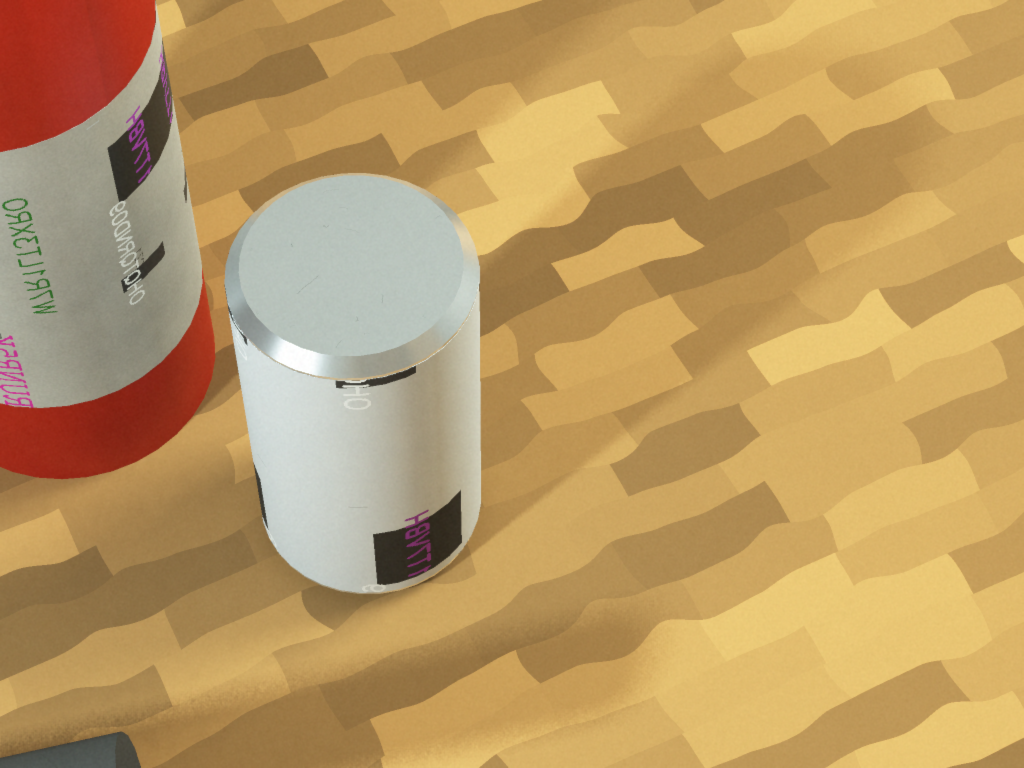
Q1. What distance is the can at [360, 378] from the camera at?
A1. 58.1cm

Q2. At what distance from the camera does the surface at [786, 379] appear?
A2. 72.4cm

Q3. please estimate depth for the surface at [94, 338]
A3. 64.7cm

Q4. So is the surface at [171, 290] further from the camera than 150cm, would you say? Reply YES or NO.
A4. NO

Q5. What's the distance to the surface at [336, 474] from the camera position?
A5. 62.1cm

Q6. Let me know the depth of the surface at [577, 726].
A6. 65.8cm

